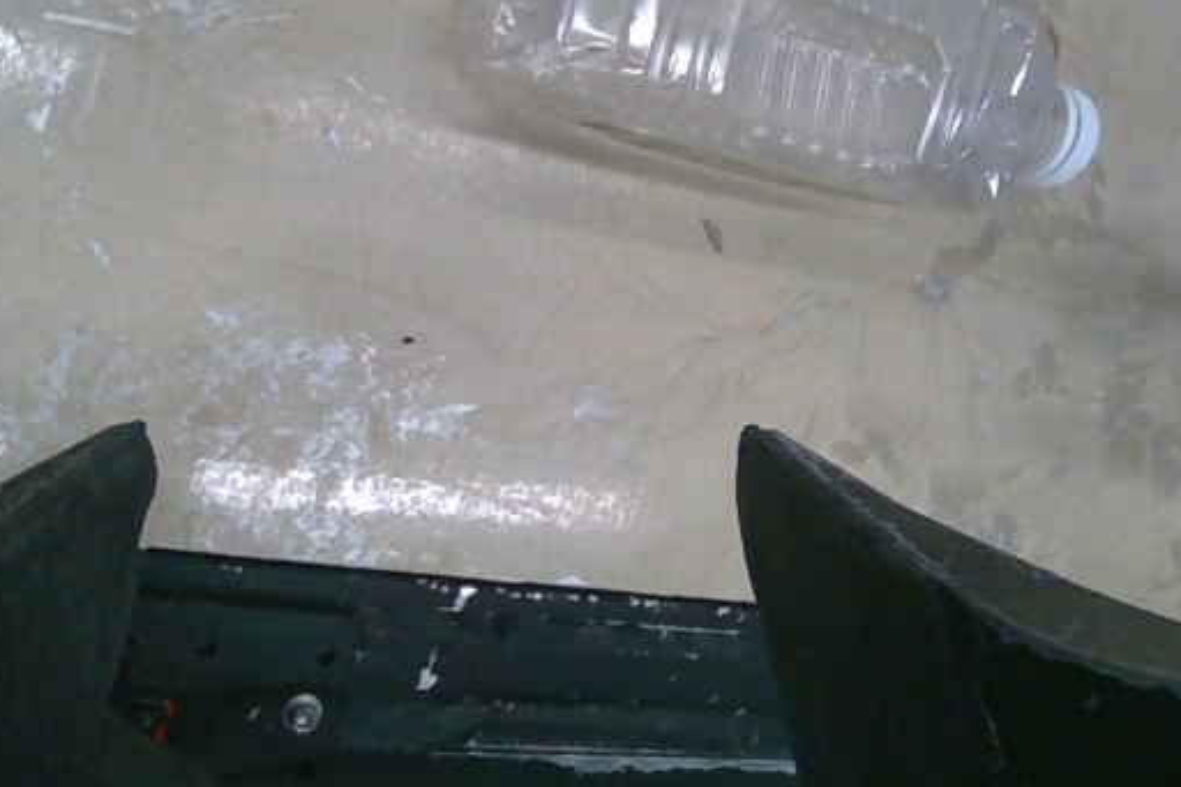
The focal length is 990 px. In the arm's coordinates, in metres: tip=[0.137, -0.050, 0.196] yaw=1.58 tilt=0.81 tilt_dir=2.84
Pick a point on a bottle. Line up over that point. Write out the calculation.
Bottle: pixel (709, 15)
Spot straight below the gripper: (289, 311)
Error right in the image: about 0.108 m
Error up in the image: about 0.091 m
Image right, in the arm's axes = (cos(yaw), sin(yaw)) = (cos(1.58), sin(1.58)) = (-0.009, 1.000)
Image up, in the arm's axes = (-sin(yaw), cos(yaw)) = (-1.000, -0.009)
Move = error right * image right + error up * image up = 0.108 * (-0.009, 1.000) + 0.091 * (-1.000, -0.009) = (-0.092, 0.107) m
New position = tip + move = (0.137, -0.050) + (-0.092, 0.107) = (0.045, 0.057) m
Distance to move = sqrt((-0.092)^2 + 0.107^2) = 0.141 m
Lined up already (within 0.02 m)? 0.141 >= 0.02, so no
